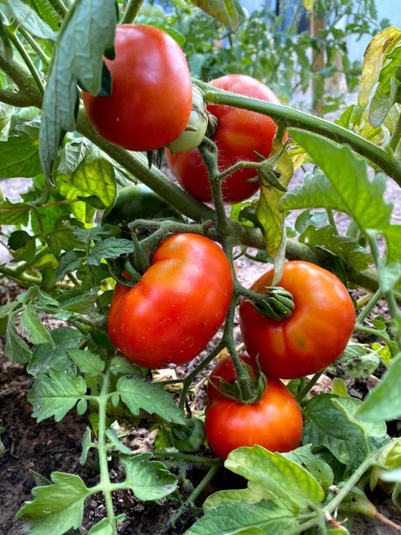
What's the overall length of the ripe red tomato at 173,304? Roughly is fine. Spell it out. Eight centimetres
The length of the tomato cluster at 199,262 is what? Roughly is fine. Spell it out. Twenty-seven centimetres
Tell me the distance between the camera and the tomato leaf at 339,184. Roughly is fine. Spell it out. Thirty-three centimetres
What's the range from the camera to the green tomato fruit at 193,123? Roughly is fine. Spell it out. Forty-three centimetres
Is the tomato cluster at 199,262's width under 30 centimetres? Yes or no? Yes
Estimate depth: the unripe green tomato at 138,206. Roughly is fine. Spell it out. Fifty-five centimetres
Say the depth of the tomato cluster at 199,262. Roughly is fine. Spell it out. Forty-four centimetres
